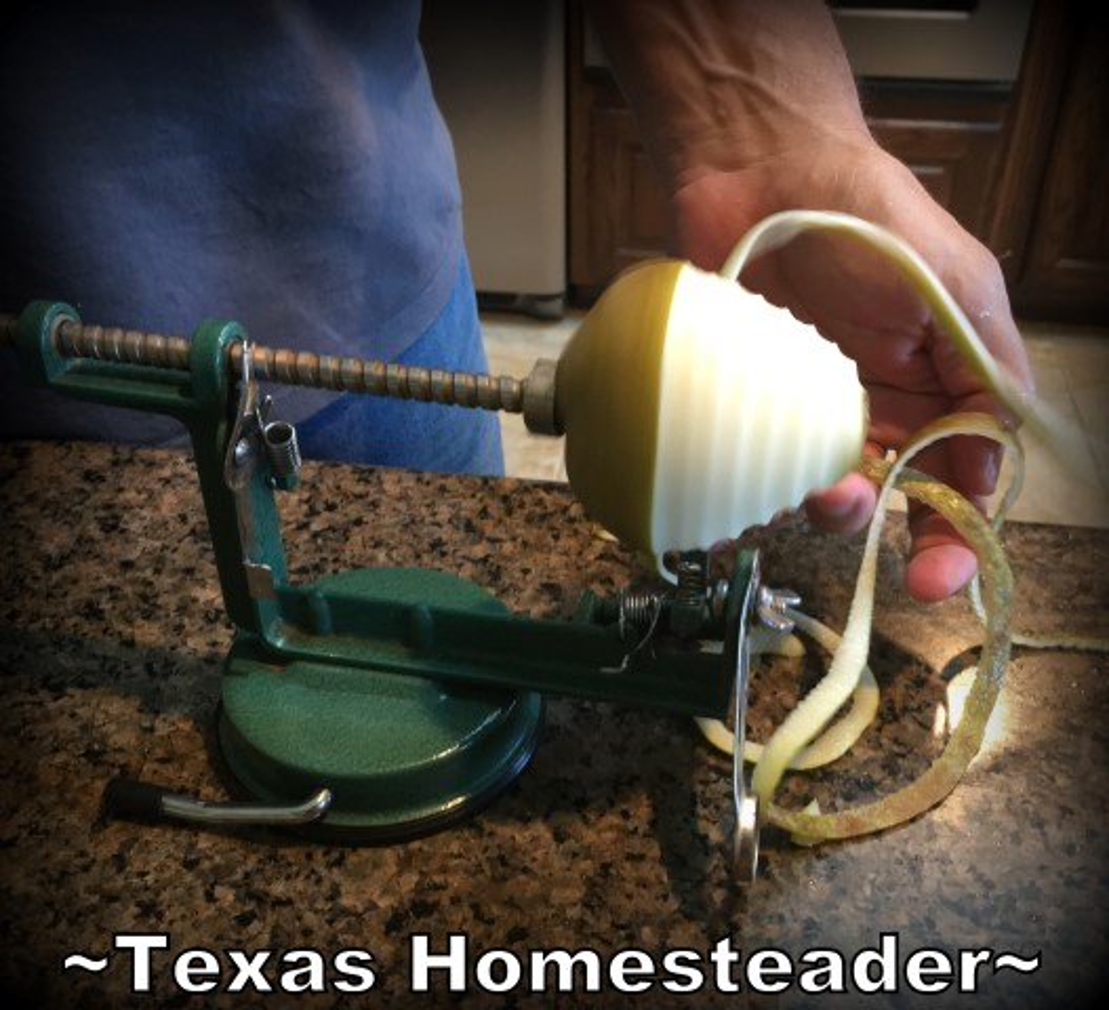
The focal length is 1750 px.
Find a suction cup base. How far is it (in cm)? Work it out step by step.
Location: (375, 729)
Opposite edges: (219, 724), (535, 733)
Size in pixels = sqrt((535 - 219)**2 + (733 - 724)**2) = 316 px
Actual size ~ 8.9 cm
Depth = focal length * actual size / size in pixels = 1750 * 8.9 / 316 = 49.3 cm
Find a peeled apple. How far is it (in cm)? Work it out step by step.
Location: (701, 409)
Opposite edges: (556, 398), (865, 421)
Size in pixels = sqrt((865 - 556)**2 + (421 - 398)**2) = 310 px
Actual size ~ 7.7 cm
Depth = focal length * actual size / size in pixels = 1750 * 7.7 / 310 = 43.5 cm
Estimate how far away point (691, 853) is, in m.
0.475
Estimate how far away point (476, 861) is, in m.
0.474
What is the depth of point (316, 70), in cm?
60.4
